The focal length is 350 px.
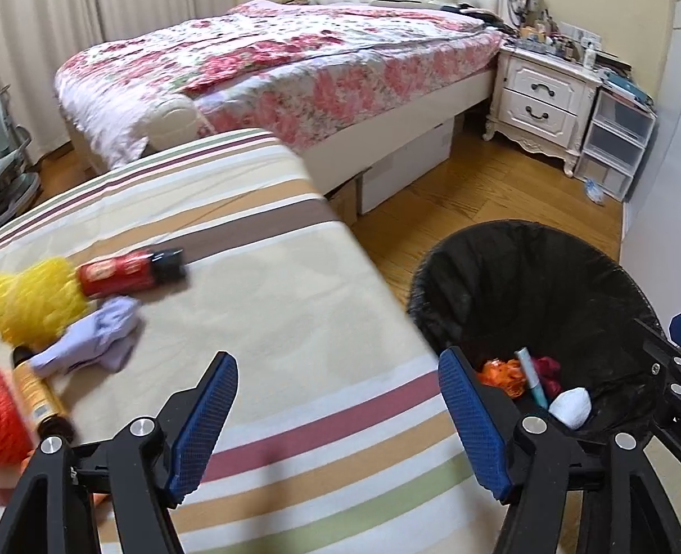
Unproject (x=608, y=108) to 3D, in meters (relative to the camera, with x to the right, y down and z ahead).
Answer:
(1.264, -0.781, 1.107)

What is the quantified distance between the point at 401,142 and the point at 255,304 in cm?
102.8

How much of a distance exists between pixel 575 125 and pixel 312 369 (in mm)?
1744

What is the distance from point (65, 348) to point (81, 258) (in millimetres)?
108

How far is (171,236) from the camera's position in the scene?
22.0cm

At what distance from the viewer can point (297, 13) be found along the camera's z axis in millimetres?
1503

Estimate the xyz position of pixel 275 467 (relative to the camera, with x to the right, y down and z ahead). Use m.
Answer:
(-0.026, 0.078, 0.124)

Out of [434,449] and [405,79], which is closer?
[434,449]

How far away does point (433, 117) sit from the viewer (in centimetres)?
114.8

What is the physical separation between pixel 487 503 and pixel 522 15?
2.141 meters

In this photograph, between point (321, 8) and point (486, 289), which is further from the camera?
point (321, 8)

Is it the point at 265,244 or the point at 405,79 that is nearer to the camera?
the point at 265,244

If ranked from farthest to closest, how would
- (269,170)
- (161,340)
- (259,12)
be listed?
(259,12), (269,170), (161,340)

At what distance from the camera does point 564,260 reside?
0.322 meters

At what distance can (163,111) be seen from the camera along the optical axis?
16.54 inches

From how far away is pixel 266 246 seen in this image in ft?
0.698

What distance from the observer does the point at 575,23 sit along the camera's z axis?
1.160 metres

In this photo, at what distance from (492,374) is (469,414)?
282mm

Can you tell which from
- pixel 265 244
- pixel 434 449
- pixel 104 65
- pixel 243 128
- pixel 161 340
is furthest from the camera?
pixel 104 65

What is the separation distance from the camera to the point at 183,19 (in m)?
2.005

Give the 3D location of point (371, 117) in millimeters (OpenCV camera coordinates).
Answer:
(87, -436, 872)

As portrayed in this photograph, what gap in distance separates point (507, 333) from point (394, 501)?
0.288 meters

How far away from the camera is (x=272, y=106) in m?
0.612
